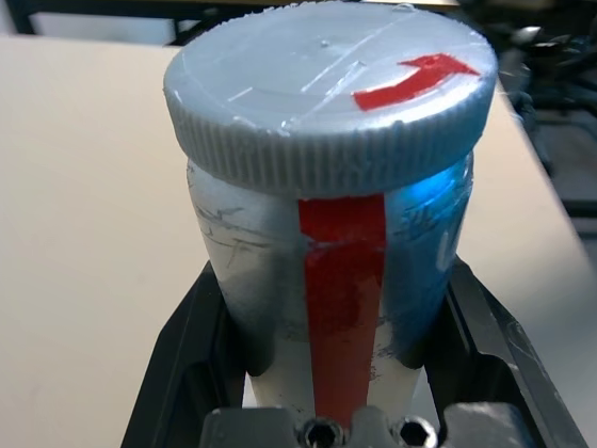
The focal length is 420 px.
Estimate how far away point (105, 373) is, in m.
0.223
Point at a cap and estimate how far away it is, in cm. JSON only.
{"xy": [327, 98], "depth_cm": 5.8}
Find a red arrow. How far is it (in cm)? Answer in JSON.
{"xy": [437, 66], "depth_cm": 6.2}
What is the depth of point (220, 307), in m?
0.090
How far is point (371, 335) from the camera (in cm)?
8.1
